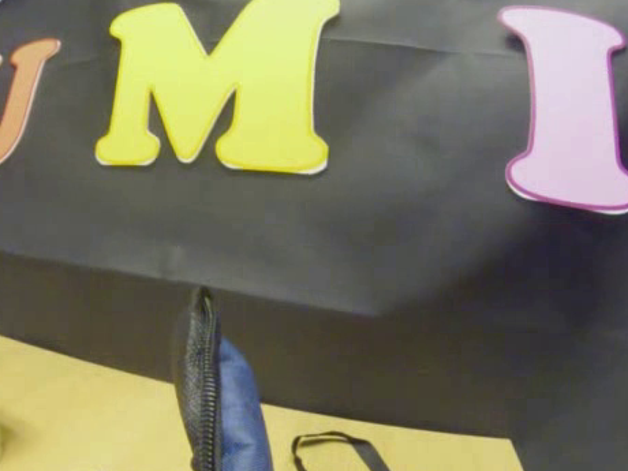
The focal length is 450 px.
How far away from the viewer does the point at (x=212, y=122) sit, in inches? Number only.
22.9
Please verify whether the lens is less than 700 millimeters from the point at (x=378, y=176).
yes
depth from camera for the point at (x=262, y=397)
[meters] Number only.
0.598
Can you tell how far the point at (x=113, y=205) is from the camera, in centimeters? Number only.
61.8
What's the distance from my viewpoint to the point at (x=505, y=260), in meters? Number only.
0.507
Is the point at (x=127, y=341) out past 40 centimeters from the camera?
yes
